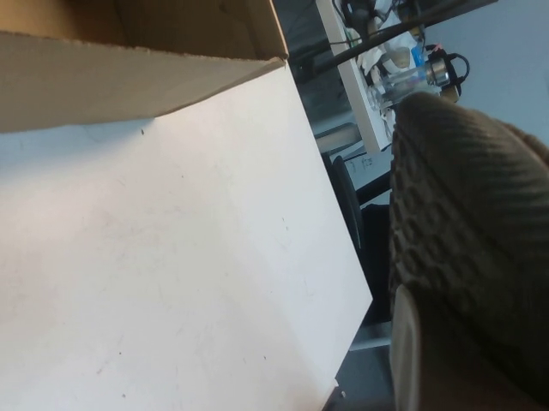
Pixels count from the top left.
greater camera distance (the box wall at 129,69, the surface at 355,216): the surface at 355,216
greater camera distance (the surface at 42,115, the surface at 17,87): the surface at 42,115
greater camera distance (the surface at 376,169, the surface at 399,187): the surface at 376,169
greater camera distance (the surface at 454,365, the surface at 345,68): the surface at 345,68
